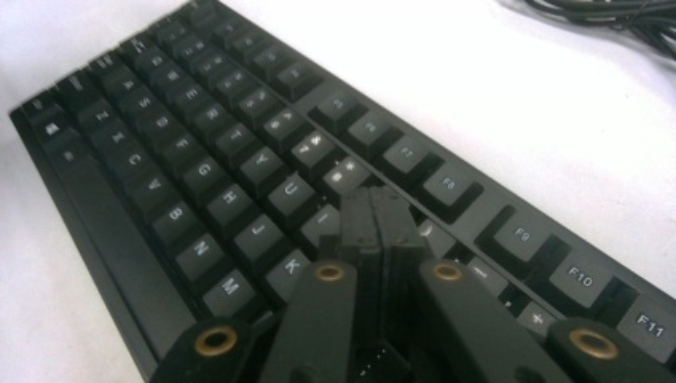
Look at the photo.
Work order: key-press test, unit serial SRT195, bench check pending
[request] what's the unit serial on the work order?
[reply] Serial SRT195
[request] Is the flat black plastic keyboard @ x=241, y=160 more distant from the camera than 6cm?
[reply] Yes
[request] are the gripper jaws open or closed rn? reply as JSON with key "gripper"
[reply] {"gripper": "closed"}
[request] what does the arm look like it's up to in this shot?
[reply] It seems to be reaching down to the keyboard, maybe to press a key.
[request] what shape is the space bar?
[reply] It's a long, narrow rectangle.
